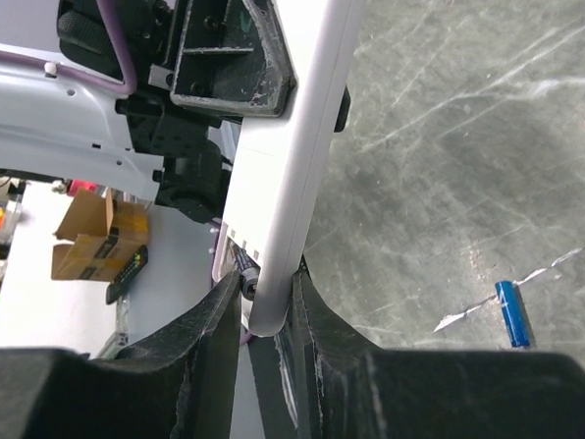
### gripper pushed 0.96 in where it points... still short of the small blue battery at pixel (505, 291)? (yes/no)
yes

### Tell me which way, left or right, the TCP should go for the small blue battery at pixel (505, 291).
right

